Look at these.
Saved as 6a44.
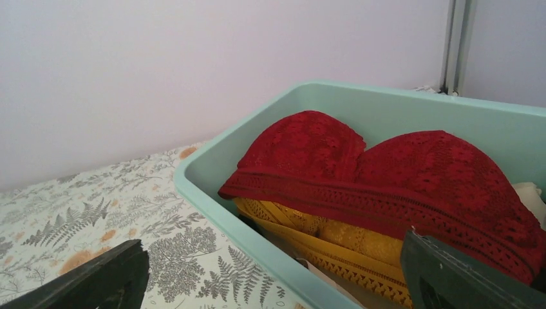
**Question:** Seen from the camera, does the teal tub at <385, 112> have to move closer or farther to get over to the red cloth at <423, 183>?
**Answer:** closer

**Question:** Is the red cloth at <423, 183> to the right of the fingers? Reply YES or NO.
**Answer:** YES

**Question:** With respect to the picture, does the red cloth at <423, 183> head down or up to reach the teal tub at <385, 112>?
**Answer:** up

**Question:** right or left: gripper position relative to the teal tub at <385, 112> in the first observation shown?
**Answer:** left

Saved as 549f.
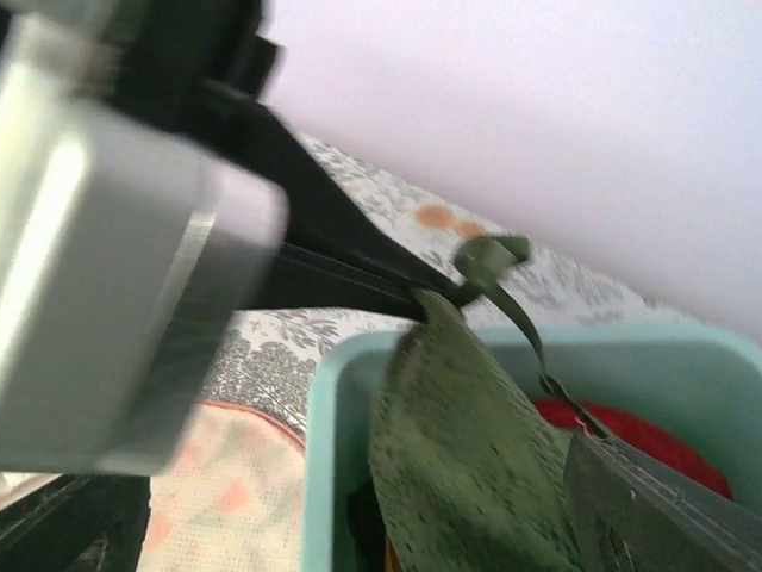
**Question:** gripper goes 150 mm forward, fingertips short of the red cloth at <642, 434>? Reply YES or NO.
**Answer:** NO

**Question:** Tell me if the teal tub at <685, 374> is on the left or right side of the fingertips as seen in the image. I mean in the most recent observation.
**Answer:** right

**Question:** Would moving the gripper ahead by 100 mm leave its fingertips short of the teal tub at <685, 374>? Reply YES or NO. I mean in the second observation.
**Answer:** YES

